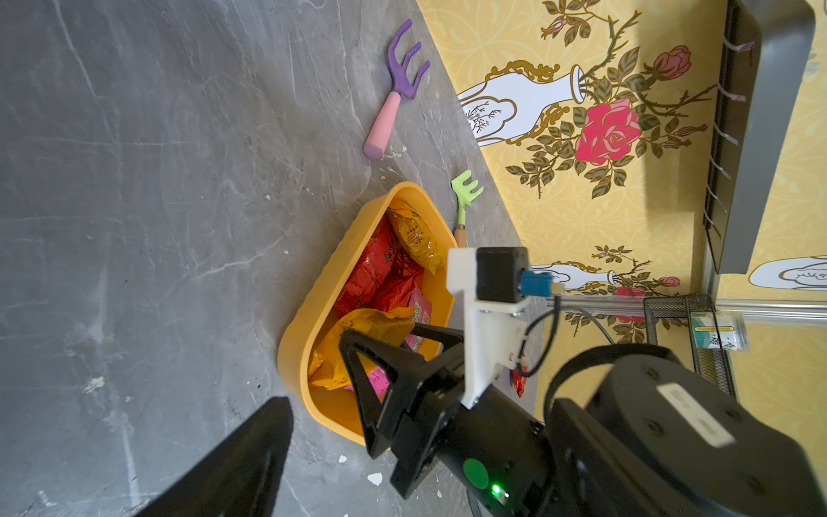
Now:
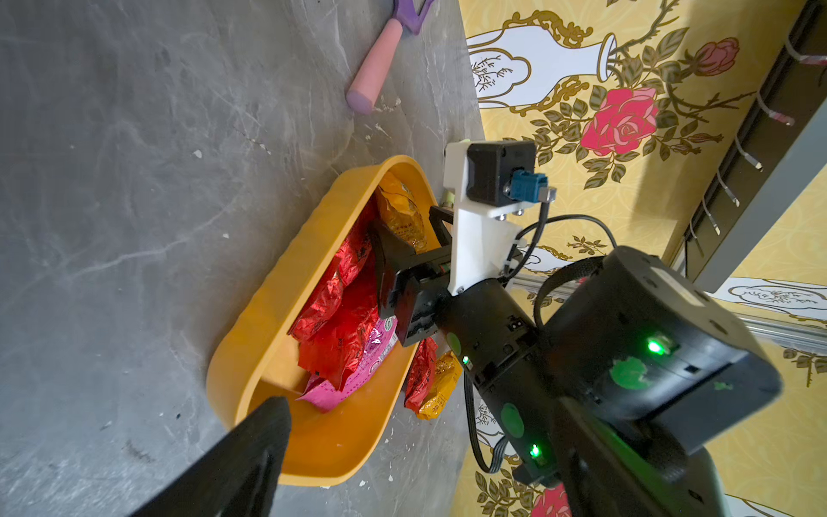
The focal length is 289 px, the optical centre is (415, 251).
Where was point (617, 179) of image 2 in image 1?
[620, 183]
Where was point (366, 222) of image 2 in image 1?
[389, 234]
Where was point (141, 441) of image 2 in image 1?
[236, 401]
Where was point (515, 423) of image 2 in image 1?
moved
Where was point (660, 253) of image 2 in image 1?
[690, 249]
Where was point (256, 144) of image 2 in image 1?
[303, 189]
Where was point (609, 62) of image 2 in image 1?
[581, 87]
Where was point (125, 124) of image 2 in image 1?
[228, 181]
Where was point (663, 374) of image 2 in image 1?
moved
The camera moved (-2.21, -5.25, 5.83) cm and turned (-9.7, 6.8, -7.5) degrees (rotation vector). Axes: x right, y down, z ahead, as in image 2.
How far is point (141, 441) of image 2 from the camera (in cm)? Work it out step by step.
Same point in image 1: (236, 401)
Lens distortion: small, but non-square pixels can throw off triangulation
Estimated depth ≈ 17.1 cm
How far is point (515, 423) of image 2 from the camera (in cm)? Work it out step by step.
Same point in image 1: it moved, so can't triangulate
Estimated depth ≈ 16.6 cm
